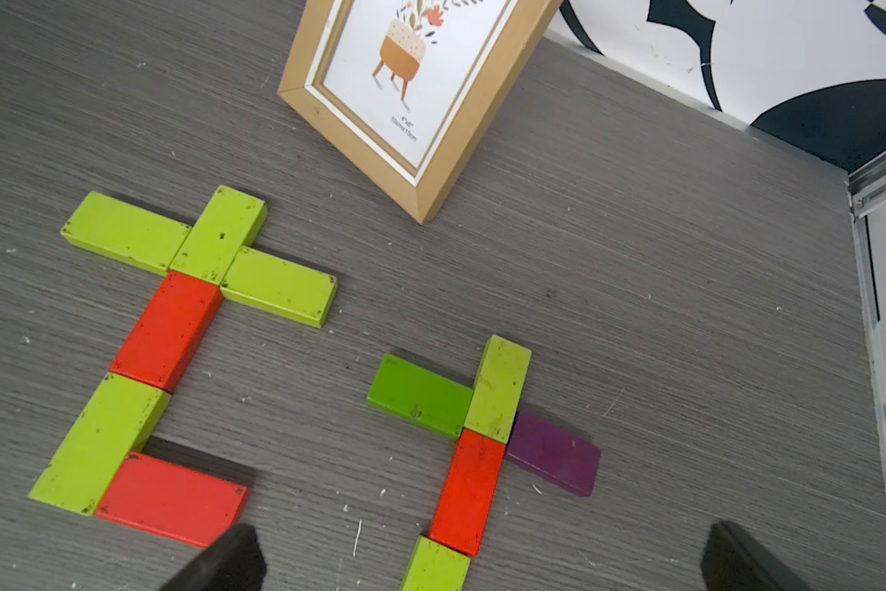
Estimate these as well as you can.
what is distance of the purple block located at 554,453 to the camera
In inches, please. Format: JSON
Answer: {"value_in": 11.2}
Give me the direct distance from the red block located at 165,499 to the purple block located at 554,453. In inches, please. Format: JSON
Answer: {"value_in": 8.2}
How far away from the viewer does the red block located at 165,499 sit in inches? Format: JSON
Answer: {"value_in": 9.0}
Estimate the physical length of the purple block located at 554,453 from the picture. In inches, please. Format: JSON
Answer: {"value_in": 2.3}
